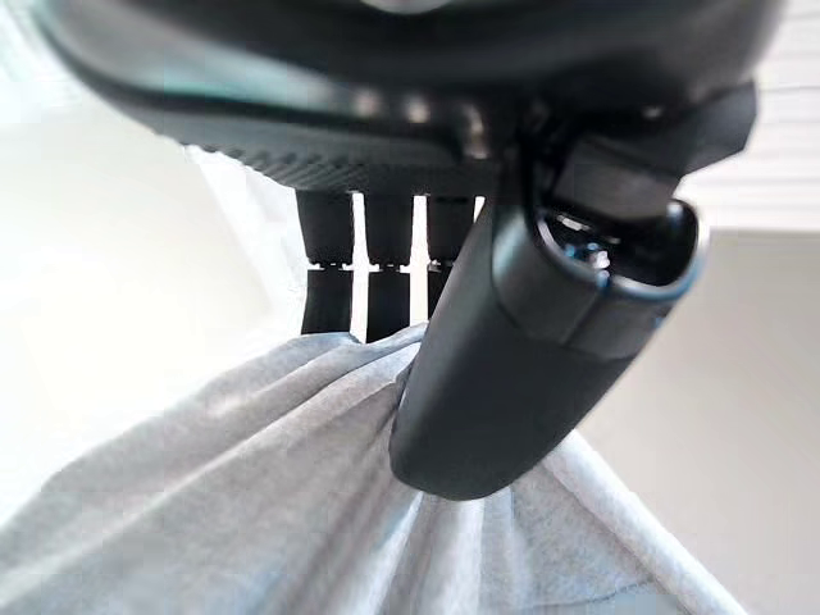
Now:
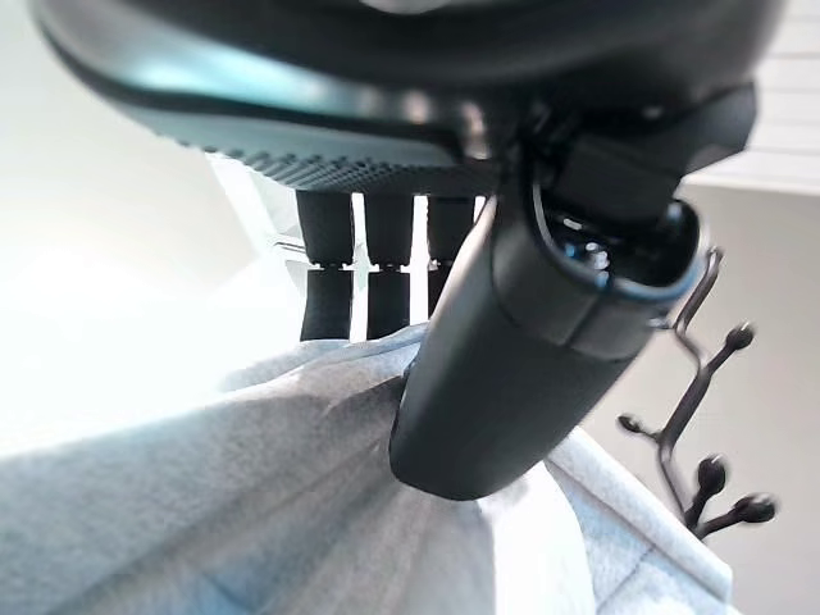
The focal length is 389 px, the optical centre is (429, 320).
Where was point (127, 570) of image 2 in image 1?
out of view
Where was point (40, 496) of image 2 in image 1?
out of view
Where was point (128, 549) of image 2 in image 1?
out of view
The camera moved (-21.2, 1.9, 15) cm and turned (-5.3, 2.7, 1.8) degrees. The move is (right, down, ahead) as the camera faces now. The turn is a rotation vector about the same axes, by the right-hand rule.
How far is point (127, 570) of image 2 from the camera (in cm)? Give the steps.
Match in image 1: out of view, so can't triangulate
Depth by eye ≈ 6.8 cm
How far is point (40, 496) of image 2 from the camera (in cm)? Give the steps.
Match in image 1: out of view, so can't triangulate
Depth by eye ≈ 6.5 cm
